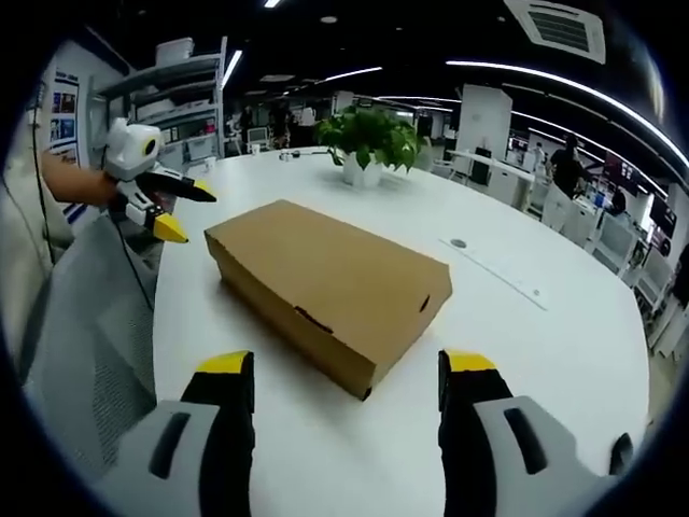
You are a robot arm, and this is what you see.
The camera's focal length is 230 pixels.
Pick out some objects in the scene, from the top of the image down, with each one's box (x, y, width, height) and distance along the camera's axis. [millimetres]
- green potted plant: [315, 107, 108, 80]; 645 mm
- white office chair: [247, 127, 23, 23]; 4007 mm
- white storage bin: [186, 135, 29, 27]; 1764 mm
- white storage bin: [158, 142, 26, 29]; 1613 mm
- brown cardboard box: [206, 200, 246, 200]; 194 mm

